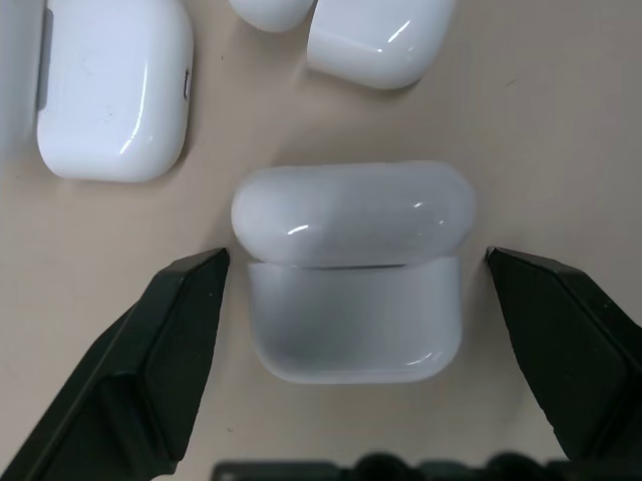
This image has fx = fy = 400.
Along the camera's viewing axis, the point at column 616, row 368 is 6 cm out.
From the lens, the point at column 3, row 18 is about 7 cm away.
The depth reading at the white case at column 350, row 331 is 8 cm.
